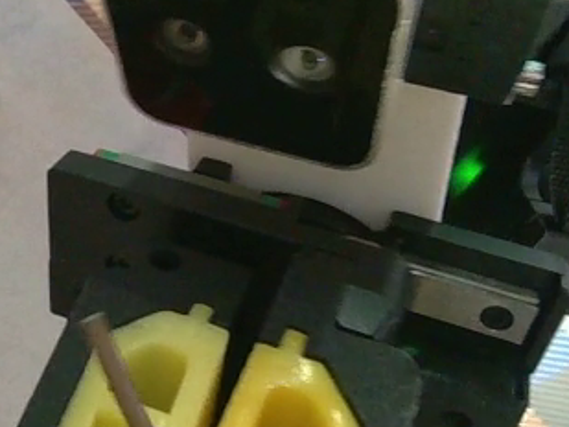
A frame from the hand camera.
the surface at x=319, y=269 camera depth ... 12.6 cm
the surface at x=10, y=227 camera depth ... 49.7 cm
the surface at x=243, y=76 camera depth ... 10.7 cm
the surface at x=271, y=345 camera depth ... 11.6 cm
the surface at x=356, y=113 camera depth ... 10.8 cm
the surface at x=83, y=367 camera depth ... 11.0 cm
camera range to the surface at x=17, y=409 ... 40.5 cm
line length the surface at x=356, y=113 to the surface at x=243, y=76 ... 1.7 cm
